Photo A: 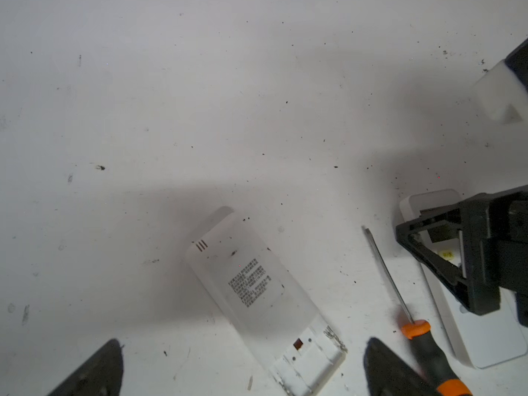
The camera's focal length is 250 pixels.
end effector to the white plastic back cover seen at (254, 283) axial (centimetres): 7.5
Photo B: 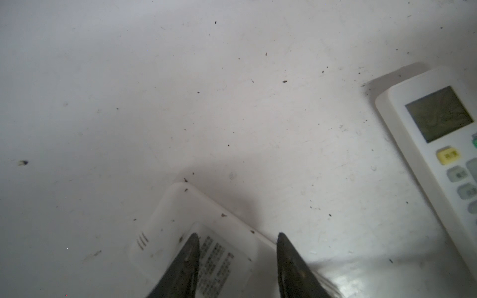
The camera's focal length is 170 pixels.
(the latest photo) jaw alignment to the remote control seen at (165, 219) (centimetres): left: 4.3, then up: 0.5
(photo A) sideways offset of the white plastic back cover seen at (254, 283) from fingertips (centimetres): right: 1.0
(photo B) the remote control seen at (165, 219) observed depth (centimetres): 10.2
